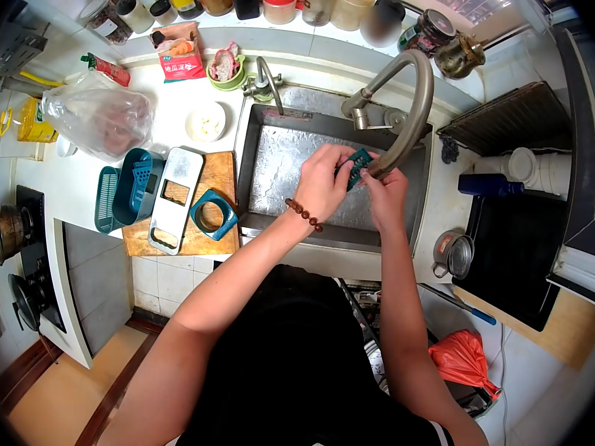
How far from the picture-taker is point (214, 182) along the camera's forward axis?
56.1 centimetres

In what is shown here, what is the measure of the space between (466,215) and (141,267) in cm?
191.5

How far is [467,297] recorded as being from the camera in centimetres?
61.2

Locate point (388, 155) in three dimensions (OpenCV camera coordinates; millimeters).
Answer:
(116, -86, 265)

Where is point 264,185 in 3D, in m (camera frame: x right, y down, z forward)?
(-0.116, -0.133, 0.809)

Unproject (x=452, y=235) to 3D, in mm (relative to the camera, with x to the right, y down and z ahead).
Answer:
(496, 44, 609)

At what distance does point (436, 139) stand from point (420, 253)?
37.6 cm

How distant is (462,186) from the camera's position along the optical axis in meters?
0.640

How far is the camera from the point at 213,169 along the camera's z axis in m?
0.556

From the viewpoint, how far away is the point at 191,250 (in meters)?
0.587

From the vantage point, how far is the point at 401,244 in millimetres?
353

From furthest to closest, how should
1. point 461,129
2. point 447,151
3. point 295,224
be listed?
point 447,151, point 461,129, point 295,224

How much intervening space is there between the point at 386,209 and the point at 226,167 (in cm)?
40.8

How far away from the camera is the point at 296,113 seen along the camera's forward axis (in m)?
0.615

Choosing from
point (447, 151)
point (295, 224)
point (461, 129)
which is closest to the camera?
point (295, 224)

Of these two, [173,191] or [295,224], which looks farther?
[173,191]

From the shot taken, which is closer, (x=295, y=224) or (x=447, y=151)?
(x=295, y=224)

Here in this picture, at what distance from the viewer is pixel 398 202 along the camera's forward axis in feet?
1.151

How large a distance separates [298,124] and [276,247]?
56.2cm

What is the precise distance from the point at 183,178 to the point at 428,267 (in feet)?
2.629

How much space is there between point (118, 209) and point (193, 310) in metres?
0.443

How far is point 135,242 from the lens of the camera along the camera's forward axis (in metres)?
0.572
